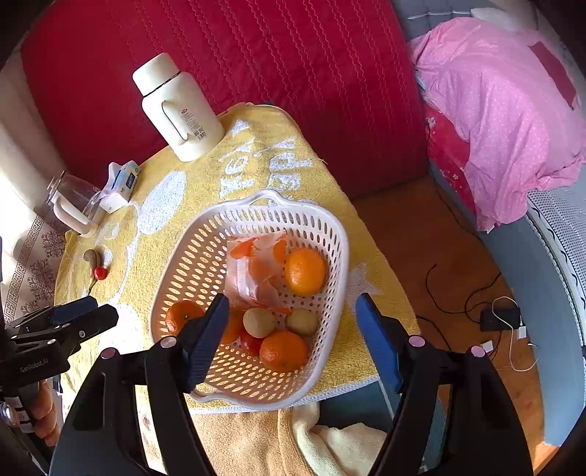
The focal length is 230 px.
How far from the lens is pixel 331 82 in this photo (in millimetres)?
737

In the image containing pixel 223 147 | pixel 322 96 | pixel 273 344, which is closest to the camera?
pixel 273 344

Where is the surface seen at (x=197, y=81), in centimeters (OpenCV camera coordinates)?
(-36.5, -62.6, 67.3)

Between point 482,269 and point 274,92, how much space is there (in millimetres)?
1167

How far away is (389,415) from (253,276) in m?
0.183

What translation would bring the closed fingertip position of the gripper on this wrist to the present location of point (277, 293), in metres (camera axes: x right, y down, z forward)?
(-0.013, 0.010, 0.066)

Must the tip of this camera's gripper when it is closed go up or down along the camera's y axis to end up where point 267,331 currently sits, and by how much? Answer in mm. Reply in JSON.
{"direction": "down", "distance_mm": 39}

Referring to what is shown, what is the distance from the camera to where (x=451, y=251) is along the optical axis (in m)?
0.832

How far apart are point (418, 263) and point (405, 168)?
0.501 metres

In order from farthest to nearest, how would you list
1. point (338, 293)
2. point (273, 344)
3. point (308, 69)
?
point (308, 69), point (273, 344), point (338, 293)

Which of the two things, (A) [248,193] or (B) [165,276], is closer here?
(B) [165,276]

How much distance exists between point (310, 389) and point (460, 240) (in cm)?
107.0

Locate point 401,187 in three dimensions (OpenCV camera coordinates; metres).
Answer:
(0.596, -0.283, 1.085)

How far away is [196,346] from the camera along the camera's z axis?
0.072 metres

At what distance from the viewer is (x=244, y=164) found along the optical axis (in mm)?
360

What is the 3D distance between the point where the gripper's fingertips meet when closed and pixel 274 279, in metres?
0.072

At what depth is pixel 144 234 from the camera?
361 millimetres

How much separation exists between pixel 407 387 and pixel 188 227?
22.6 centimetres

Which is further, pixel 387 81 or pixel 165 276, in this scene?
pixel 387 81

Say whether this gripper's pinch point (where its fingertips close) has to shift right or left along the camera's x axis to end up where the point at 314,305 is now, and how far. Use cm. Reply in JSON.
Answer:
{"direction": "right", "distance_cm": 2.1}

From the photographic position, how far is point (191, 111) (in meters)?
0.359

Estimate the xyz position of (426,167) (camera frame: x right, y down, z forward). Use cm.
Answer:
(75.3, -40.3, 103.6)

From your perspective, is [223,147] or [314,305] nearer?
[314,305]

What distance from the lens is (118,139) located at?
2.399ft

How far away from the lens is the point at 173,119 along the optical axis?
1.128ft

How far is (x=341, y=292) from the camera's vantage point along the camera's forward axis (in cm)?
14.1

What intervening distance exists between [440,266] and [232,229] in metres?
0.936
